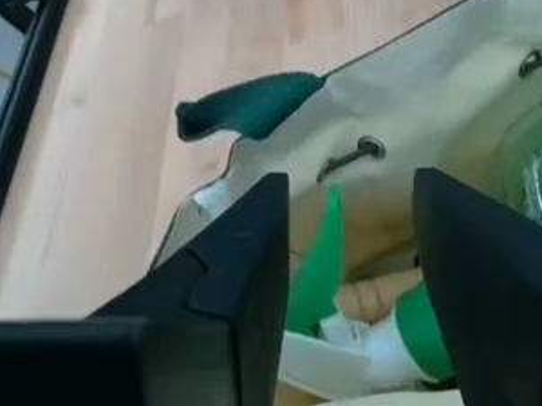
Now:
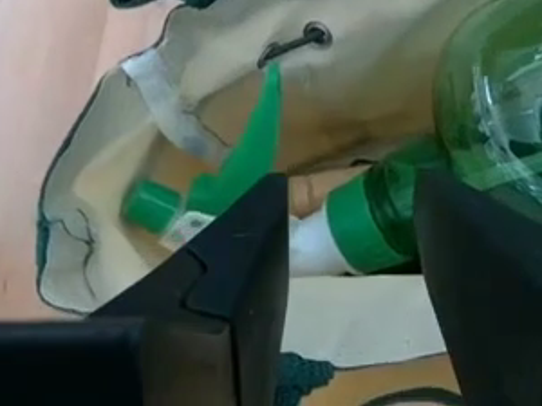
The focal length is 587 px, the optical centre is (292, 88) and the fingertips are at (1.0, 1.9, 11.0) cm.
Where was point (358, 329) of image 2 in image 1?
out of view
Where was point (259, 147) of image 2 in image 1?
[325, 262]
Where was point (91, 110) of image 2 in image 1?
[169, 239]
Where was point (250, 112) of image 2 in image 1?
[315, 227]
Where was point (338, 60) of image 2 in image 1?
[393, 167]
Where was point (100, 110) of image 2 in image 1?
[177, 238]
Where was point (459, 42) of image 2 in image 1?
[509, 147]
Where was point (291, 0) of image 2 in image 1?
[343, 120]
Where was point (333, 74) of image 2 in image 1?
[389, 180]
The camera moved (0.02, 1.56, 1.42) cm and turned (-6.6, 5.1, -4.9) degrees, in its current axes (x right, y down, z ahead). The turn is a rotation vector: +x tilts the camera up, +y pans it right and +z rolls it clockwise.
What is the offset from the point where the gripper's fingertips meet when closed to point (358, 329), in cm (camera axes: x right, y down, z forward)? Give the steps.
Match in image 1: out of view, so can't triangulate
Estimated depth ≈ 13.8 cm
Right of the camera = (x - centre x) * depth / focal length = (358 - 292) * 13.8 / 587 = 1.6 cm
Down from the camera = (y - centre y) * depth / focal length = (329 - 88) * 13.8 / 587 = 5.7 cm
From the fingertips = (right, down, depth) - fingertips = (1.6, 5.7, 13.8) - (1.0, 1.9, 11.0) = (0.6, 3.8, 2.8) cm
Would closing now pinch that exact spot? no
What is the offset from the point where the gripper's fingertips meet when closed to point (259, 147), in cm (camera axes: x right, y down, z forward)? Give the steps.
Match in image 1: (325, 262)
Lens distortion: small
Without the rotation = (325, 262) rotated by (6.6, -5.1, 4.9) degrees = (261, 191)
Parallax in y = 191 - 147 = 44 px
Pixels from centre = 191 - 88 = 103 px
Depth = (focal length * move down - pixels from centre * move ahead) / parallax = (587 * 1.56 - 103 * 1.42) / 44 = (915.72 - 146.26) / 44 = 769.46 / 44 = 17.5 cm
Right of the camera = (x - centre x) * depth / focal length = (259 - 292) * 17.5 / 587 = -1.0 cm
Down from the camera = (y - centre y) * depth / focal length = (147 - 88) * 17.5 / 587 = 1.8 cm
From the fingertips = (right, down, depth) - fingertips = (-1.0, 1.8, 17.5) - (1.0, 1.9, 11.0) = (-2.0, -0.1, 6.5) cm
Would closing now pinch that exact spot? no
